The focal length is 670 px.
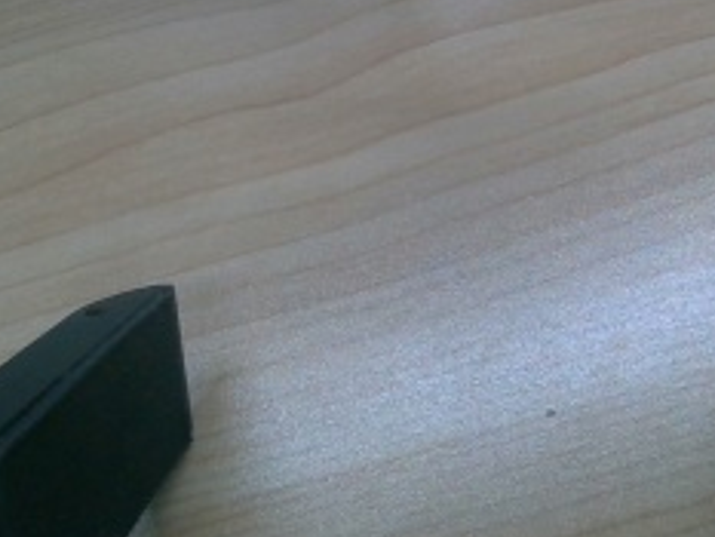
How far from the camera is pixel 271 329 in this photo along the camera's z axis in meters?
0.106

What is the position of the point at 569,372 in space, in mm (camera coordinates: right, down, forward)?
(32, 16, 97)

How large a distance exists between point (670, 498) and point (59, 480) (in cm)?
7.5

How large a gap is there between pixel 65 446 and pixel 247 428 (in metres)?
0.036

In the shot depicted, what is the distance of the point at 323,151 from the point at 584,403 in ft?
0.205

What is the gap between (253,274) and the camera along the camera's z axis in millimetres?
111

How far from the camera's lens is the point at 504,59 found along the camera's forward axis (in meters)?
0.127

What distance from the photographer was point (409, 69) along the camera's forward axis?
0.128 meters

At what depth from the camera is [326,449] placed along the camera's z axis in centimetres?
9.6

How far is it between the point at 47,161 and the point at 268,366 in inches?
2.32

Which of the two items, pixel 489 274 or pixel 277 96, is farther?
pixel 277 96

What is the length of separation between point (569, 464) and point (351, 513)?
1.23 inches

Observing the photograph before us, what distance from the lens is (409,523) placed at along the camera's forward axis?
0.090 metres

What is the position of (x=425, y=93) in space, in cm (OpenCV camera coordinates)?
(1.3, -3.3, 12.5)

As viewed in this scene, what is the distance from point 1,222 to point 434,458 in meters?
0.084

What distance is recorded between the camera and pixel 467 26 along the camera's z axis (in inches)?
5.20

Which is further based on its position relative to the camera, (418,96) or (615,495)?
(418,96)

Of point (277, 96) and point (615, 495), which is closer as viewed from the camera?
point (615, 495)

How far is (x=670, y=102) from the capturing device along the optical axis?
118mm

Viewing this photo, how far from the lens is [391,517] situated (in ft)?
0.298

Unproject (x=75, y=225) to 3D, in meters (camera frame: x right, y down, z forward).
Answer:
(-0.047, -0.007, 0.119)
